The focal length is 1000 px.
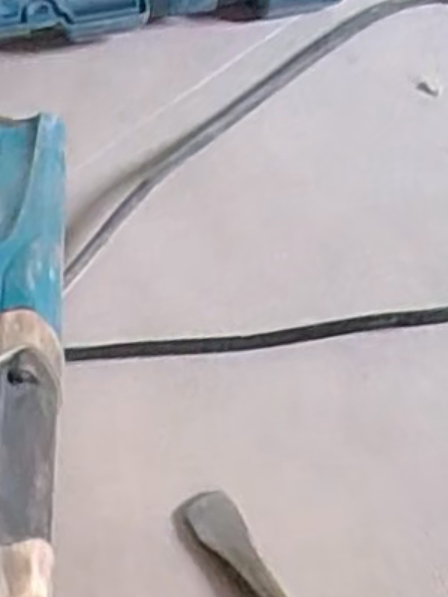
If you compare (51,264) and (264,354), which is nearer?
(51,264)

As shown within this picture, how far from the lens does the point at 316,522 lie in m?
0.457

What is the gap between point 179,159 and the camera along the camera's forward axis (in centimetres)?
52.9

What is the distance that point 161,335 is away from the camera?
492 mm

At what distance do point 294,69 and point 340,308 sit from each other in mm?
151

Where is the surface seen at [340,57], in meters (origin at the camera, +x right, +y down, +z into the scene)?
(0.065, -0.135, 0.577)

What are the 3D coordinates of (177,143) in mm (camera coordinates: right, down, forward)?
(-25, -83, 540)

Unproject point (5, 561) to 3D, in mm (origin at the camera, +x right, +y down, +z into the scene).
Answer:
(-78, 94, 352)

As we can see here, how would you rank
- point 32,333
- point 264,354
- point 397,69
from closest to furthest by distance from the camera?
point 32,333, point 264,354, point 397,69

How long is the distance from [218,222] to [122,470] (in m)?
0.137

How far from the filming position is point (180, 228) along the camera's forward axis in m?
0.509

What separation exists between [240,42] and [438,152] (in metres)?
0.126

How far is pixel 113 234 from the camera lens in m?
0.497

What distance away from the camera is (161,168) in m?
0.525

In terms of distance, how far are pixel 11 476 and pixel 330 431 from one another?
0.169 meters

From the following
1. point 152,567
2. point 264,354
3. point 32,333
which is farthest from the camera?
point 264,354

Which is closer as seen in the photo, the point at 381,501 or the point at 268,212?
the point at 381,501

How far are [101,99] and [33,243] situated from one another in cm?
15.7

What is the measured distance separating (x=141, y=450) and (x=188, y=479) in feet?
0.082

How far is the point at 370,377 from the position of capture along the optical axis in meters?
0.491

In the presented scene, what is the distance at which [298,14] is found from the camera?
0.588 meters

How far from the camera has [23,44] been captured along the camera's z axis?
0.563 metres

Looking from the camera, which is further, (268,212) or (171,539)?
(268,212)
